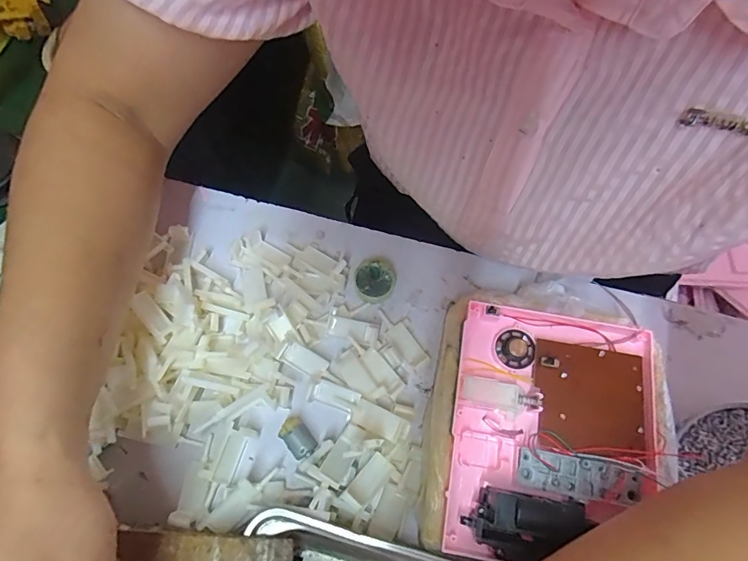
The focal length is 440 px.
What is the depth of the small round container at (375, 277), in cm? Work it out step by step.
Endpoints: (375, 257), (375, 304)
Real span: about 3.9 cm
Apparent span = 304 - 257 = 47 px
Distance from the camera = focal length * real span / apparent span = 440 * 3.9 / 47 = 36.5 cm
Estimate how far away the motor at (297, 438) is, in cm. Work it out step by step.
Endpoints: (284, 421), (310, 455)
Real span: about 3.1 cm
Apparent span = sqrt((310 - 284)^2 + (455 - 421)^2) = 43 px
Distance from the camera = focal length * real span / apparent span = 440 * 3.1 / 43 = 31.7 cm
